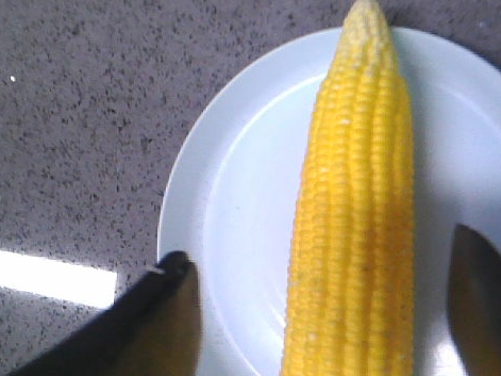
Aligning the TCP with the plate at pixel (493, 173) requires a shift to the right.
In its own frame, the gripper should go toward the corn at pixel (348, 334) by 8 mm right and 55 mm down.
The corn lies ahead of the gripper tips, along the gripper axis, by 49 mm.
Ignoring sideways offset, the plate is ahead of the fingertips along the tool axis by 97 mm.
